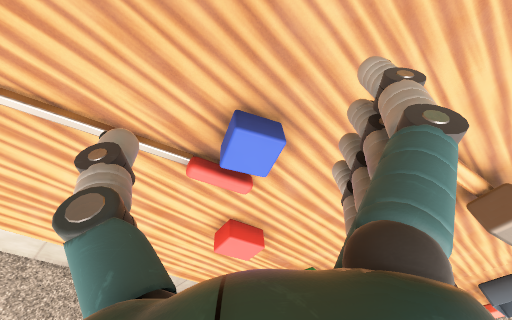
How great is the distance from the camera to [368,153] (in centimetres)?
10.8

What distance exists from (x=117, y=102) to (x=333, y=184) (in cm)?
30.7

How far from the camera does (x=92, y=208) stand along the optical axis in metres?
0.090

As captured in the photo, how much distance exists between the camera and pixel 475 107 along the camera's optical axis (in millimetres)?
298

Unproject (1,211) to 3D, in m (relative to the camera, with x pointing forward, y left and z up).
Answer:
(0.359, 0.375, -0.076)

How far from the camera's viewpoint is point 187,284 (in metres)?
2.464

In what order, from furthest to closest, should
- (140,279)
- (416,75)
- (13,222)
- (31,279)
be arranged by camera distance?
(31,279)
(13,222)
(416,75)
(140,279)

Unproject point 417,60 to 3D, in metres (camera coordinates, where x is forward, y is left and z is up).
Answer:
(0.253, -0.168, 0.104)

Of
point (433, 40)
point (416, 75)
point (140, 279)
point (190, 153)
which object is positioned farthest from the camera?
point (190, 153)

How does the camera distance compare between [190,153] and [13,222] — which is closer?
[190,153]

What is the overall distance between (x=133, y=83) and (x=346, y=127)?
9.73 inches

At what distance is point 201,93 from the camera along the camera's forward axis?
10.21 inches

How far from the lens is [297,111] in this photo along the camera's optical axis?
11.15 inches

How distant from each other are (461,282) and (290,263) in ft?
1.846

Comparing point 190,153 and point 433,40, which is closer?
point 433,40

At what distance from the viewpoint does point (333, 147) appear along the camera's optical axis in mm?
324

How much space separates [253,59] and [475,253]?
2.323 ft

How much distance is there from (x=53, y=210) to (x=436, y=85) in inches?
21.29

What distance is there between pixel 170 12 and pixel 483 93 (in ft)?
1.158

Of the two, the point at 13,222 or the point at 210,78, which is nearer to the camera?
the point at 210,78

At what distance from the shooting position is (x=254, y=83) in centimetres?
25.6

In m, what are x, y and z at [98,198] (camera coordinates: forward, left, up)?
(0.093, 0.061, -0.015)

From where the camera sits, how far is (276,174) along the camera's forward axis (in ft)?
1.150
